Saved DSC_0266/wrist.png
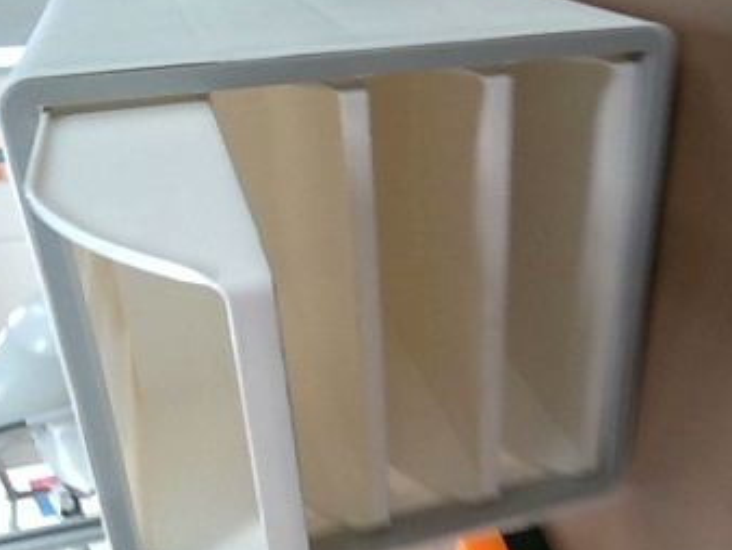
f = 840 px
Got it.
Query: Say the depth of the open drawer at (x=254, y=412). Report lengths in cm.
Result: 23.3 cm
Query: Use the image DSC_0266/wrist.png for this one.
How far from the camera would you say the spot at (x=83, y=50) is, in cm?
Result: 35.4 cm
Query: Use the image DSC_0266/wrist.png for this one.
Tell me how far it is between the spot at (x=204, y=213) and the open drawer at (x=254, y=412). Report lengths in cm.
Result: 6.1 cm
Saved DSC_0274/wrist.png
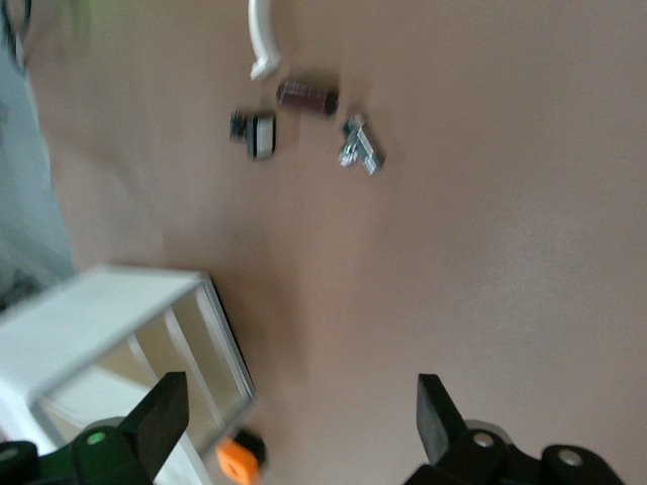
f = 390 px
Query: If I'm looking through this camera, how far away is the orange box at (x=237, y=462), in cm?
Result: 79.3 cm
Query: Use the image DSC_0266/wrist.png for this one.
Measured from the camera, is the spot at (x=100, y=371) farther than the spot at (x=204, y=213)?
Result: Yes
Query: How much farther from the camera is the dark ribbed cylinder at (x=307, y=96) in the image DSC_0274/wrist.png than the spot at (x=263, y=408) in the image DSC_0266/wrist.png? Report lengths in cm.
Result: 16.7 cm
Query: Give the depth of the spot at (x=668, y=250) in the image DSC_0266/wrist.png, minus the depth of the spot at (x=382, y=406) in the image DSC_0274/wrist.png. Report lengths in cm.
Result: -16.0 cm
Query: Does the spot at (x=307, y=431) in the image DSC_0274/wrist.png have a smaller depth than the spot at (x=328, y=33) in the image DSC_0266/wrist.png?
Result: No
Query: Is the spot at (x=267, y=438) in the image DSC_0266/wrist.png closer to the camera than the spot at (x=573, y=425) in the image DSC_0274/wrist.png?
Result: Yes
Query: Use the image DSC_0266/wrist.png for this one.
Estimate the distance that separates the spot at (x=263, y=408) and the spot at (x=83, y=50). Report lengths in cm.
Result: 19.5 cm
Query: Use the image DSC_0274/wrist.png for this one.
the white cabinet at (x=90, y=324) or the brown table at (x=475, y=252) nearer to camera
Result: The brown table
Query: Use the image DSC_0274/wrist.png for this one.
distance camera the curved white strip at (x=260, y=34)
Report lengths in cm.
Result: 40.4 cm
